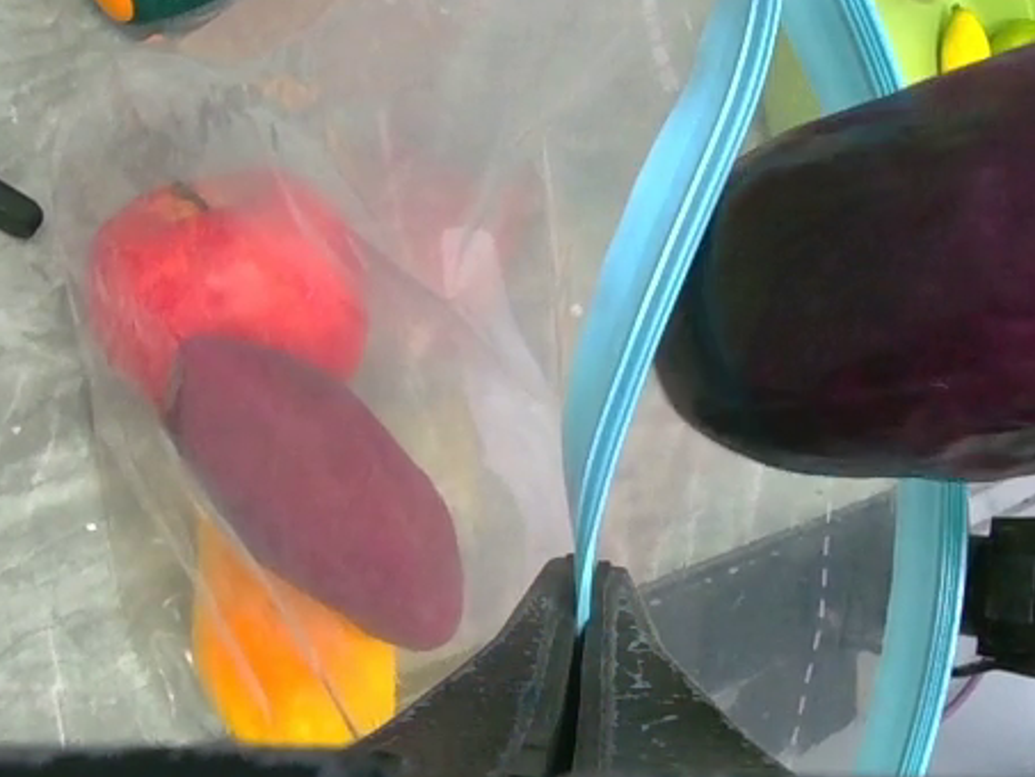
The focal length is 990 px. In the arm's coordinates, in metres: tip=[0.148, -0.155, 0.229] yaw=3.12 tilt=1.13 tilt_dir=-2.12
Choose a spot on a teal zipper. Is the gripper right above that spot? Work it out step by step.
Teal zipper: pixel (668, 243)
Where the gripper would land: (84, 519)
Offset right in the image ≈ -0.017 m, ignoring height (the point only appears right of the landing spot because of the viewpoint)
Offset up in the image ≈ 0.044 m
Image right, in the arm's axes = (cos(yaw), sin(yaw)) = (cos(3.12), sin(3.12)) = (-1.000, 0.022)
Image up, in the arm's axes = (-sin(yaw), cos(yaw)) = (-0.022, -1.000)
Move = offset right × image right + offset up × image up = -0.017 × (-1.000, 0.022) + 0.044 × (-0.022, -1.000) = (0.016, -0.044) m
Goal = tip + move = (0.148, -0.155) + (0.016, -0.044) = (0.164, -0.199) m
Distance to move = √(0.016² + (-0.044)²) = 0.047 m
Lined up (within 0.02 m)? 0.047 ≥ 0.02, so no
